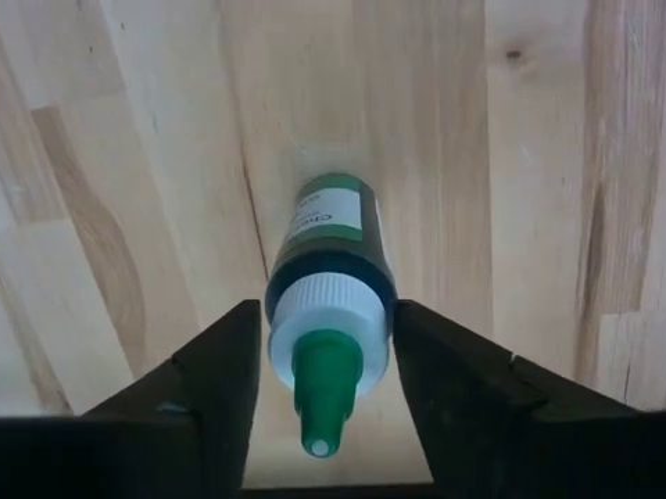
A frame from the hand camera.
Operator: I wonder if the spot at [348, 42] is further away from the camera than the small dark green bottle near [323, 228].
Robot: yep
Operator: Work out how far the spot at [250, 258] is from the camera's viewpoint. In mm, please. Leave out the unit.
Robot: 193
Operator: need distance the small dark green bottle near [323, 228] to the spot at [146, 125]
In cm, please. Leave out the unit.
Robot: 9.7
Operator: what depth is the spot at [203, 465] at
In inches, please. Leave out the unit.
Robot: 2.3
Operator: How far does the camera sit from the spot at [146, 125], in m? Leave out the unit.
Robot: 0.173
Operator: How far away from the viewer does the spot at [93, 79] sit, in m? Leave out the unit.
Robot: 0.167
